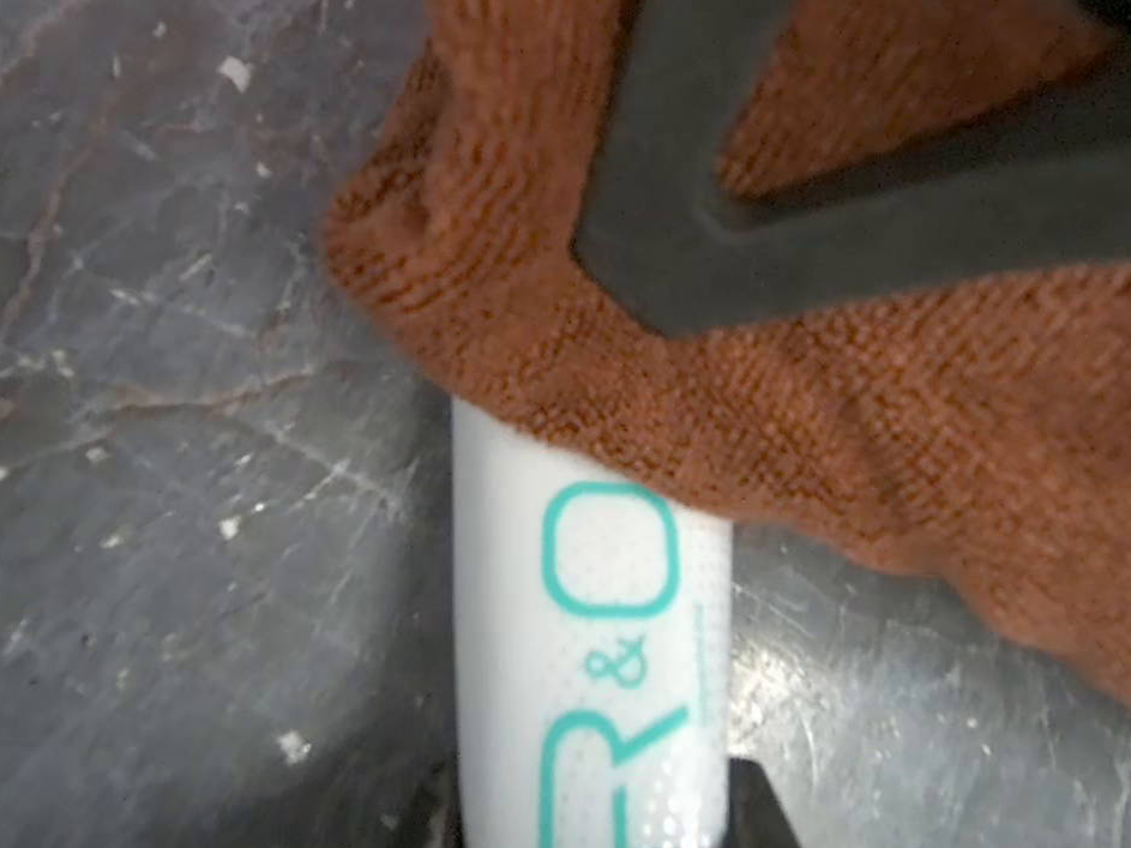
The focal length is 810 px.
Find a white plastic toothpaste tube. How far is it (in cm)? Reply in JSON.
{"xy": [589, 569], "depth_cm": 8.3}
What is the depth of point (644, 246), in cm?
7.4
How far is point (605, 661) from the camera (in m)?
0.080
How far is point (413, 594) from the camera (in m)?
0.104
